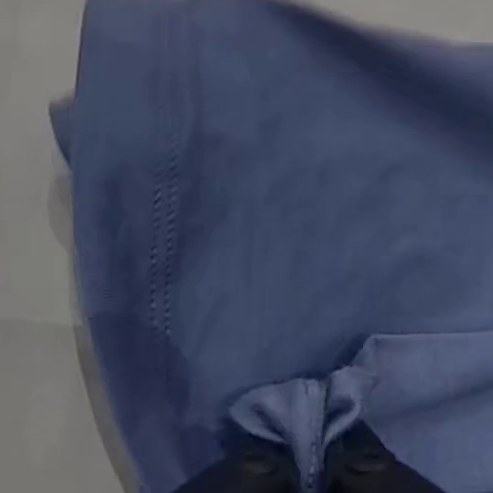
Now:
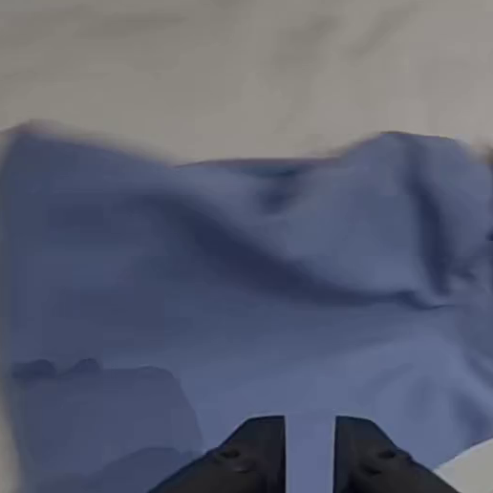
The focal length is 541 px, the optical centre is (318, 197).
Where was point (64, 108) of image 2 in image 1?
[347, 8]
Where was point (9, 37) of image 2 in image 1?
out of view
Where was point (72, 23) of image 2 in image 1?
out of view
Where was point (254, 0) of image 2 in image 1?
out of view
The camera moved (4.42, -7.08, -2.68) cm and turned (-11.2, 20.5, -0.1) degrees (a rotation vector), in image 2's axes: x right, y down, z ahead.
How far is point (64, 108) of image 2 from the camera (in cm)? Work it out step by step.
Match in image 1: (347, 8)
Lens distortion: too large to triangulate
Depth by eye: about 19.3 cm
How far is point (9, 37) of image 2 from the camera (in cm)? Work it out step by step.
Match in image 1: out of view, so can't triangulate
Depth by eye: about 18.8 cm
